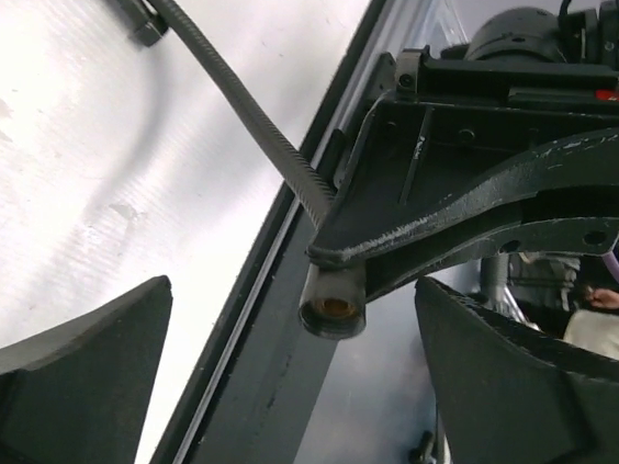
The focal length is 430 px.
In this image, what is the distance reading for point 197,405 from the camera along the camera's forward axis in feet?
1.16

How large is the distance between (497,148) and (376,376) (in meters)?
0.45

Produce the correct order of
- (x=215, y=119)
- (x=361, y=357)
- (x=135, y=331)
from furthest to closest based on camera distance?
1. (x=361, y=357)
2. (x=215, y=119)
3. (x=135, y=331)

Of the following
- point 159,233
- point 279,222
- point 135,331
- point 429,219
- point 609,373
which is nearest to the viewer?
point 609,373

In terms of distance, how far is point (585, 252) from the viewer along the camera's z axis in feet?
0.60

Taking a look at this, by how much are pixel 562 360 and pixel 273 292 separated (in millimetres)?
341

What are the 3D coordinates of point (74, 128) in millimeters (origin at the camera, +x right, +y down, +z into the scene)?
(-149, -65, 267)

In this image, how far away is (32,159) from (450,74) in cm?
23.6

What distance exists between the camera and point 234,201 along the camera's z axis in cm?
37.1

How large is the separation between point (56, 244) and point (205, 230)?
0.11 metres

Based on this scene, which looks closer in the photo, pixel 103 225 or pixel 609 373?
pixel 609 373

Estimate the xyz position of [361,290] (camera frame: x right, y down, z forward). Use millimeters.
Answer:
(18, 20, 147)

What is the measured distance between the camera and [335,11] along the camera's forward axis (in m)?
0.46

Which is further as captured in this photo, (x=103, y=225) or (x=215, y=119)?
(x=215, y=119)

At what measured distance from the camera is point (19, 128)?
0.24 metres

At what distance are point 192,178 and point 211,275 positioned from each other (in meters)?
0.08

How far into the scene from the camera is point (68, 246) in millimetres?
268

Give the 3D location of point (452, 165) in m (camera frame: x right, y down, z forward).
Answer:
(0.057, -0.026, 0.172)

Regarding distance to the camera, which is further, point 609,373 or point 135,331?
point 135,331

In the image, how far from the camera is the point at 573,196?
0.18 meters

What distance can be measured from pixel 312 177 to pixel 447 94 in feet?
0.22

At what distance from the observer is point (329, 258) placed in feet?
0.48

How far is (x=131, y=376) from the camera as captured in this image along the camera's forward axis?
113 mm
